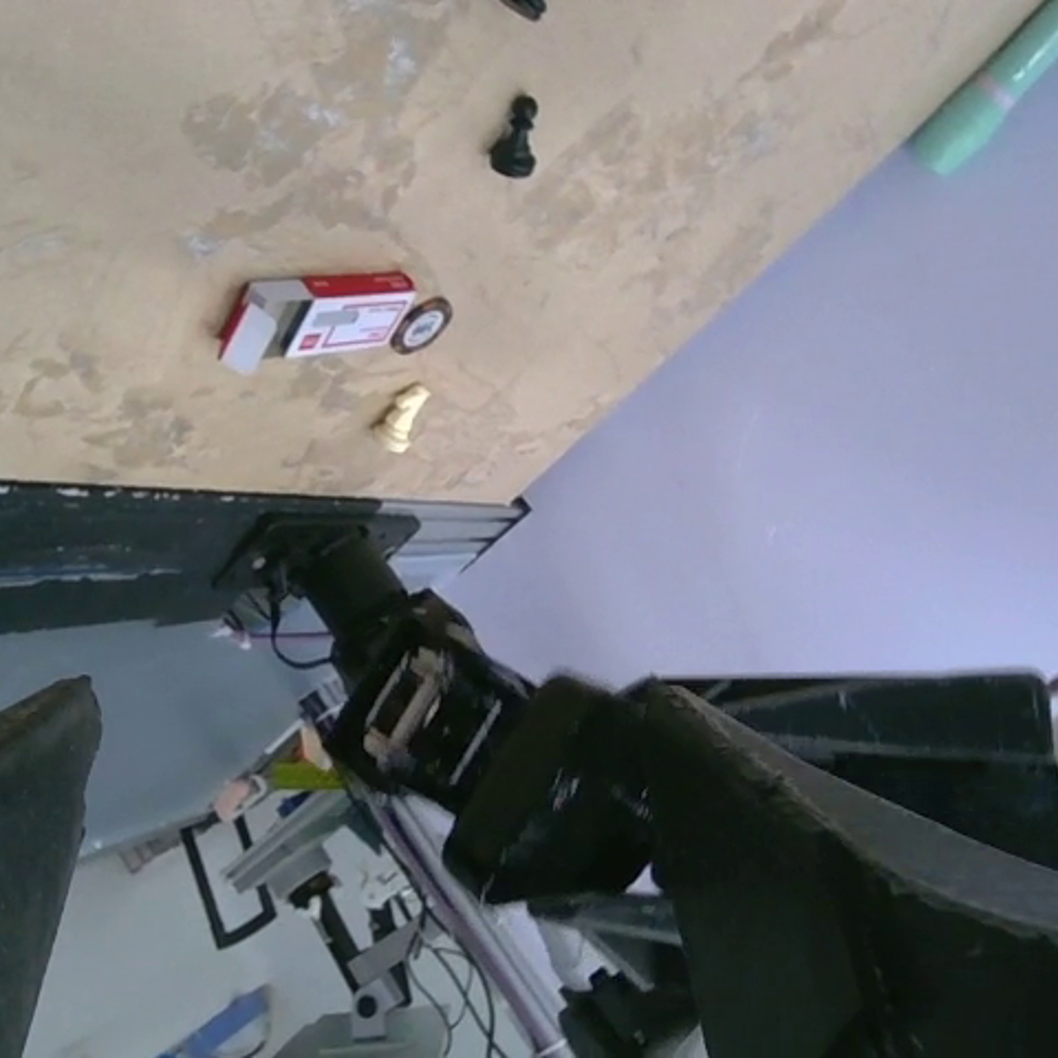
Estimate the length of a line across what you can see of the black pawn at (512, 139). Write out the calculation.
True size ≈ 3.3 cm
Edge pixels: (511, 177), (514, 100)
Size in the image = sqrt((514 - 511)^2 + (177 - 100)^2) = 77 px
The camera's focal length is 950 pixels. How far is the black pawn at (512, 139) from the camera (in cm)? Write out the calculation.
Distance = focal length * true size / size in the image = 950 * 3.3 / 77 = 40.7 cm
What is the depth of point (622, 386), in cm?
82.9
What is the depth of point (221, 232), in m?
0.37
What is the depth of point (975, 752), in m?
0.22
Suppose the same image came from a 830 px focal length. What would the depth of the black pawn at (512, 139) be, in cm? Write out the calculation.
Distance = focal length * true size / size in the image = 830 * 3.3 / 77 = 35.6 cm
